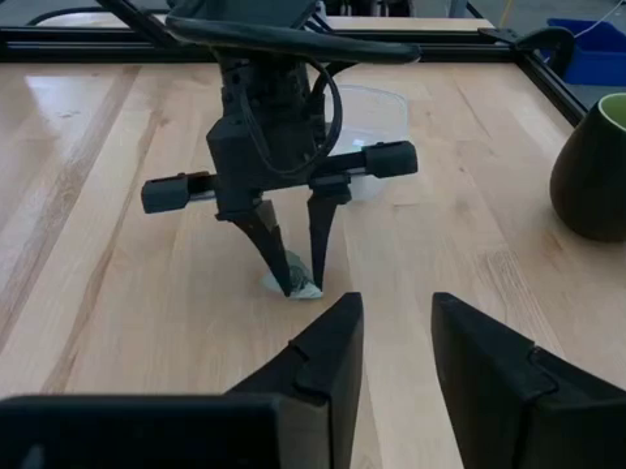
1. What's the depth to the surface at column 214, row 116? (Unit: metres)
That's 0.493 metres.
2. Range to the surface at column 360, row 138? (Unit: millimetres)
460 millimetres.
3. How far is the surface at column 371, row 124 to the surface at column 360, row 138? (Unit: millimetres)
34 millimetres
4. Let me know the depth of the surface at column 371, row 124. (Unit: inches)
Approximately 19.0 inches.
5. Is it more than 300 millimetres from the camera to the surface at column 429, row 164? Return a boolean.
true
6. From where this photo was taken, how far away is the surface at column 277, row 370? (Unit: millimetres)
66 millimetres from the camera.
